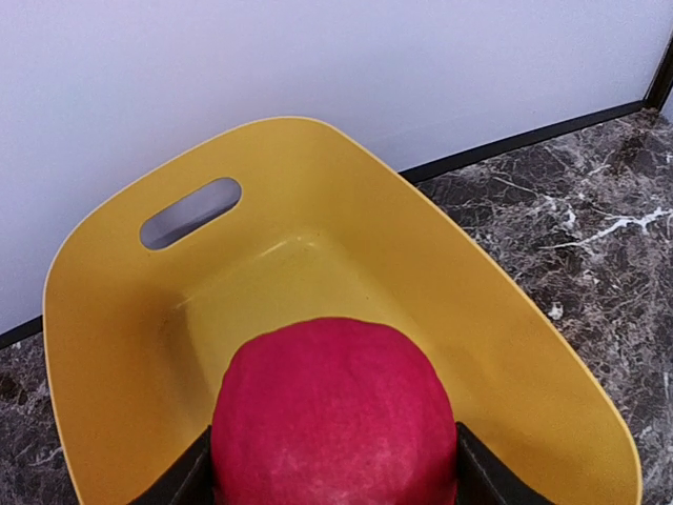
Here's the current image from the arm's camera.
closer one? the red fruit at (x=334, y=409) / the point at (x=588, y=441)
the red fruit at (x=334, y=409)

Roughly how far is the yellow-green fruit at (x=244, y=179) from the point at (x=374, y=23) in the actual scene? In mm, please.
I don't see a yellow-green fruit.

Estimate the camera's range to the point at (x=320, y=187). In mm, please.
255 mm

